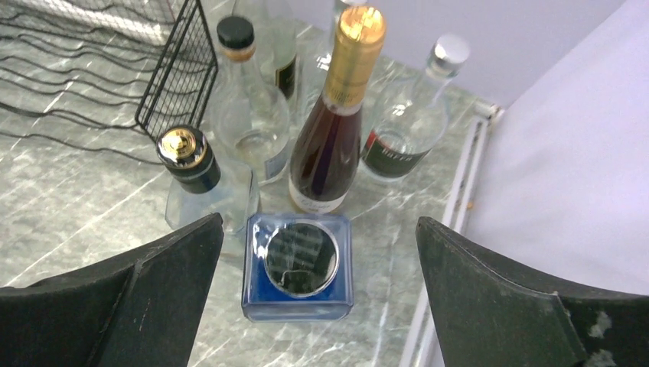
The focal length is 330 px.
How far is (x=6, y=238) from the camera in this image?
0.414 meters

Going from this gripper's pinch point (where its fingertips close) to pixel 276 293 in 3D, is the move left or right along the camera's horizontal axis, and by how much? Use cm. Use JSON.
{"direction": "left", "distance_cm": 2.2}

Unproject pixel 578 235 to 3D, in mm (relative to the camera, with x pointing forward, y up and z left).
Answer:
(306, -49, -231)

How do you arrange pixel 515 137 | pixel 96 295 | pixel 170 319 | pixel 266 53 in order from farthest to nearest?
1. pixel 515 137
2. pixel 266 53
3. pixel 170 319
4. pixel 96 295

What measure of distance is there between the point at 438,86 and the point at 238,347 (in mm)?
380

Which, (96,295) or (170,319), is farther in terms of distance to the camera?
(170,319)

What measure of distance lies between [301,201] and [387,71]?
318mm

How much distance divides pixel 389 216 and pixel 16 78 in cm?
59.4

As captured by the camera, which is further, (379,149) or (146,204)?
(146,204)

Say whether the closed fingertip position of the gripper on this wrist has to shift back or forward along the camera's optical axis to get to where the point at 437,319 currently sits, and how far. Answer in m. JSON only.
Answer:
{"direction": "back", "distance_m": 0.030}

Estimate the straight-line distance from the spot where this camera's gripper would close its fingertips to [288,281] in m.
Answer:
0.043

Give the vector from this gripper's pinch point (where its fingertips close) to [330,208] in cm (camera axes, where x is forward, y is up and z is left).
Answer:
(25.9, -1.4, -0.5)

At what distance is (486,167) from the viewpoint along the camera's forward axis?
566 millimetres

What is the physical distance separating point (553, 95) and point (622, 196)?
0.230m

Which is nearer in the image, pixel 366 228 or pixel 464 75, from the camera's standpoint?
pixel 366 228

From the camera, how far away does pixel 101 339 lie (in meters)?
0.073

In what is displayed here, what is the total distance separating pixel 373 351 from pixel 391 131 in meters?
0.279

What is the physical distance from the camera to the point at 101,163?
0.463 metres

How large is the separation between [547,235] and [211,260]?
0.349m

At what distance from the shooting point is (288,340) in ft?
1.361

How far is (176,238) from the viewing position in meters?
0.111

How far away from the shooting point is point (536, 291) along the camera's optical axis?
6.5 cm

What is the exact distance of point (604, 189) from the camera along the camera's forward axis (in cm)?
29.9

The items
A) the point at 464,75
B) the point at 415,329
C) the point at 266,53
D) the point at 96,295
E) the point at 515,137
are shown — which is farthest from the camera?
the point at 464,75

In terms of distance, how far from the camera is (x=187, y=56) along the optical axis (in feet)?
1.772

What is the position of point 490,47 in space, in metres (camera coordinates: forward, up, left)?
(0.509, 0.207, -0.248)

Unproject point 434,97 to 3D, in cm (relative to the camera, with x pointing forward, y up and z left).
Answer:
(35.5, 9.1, -11.1)
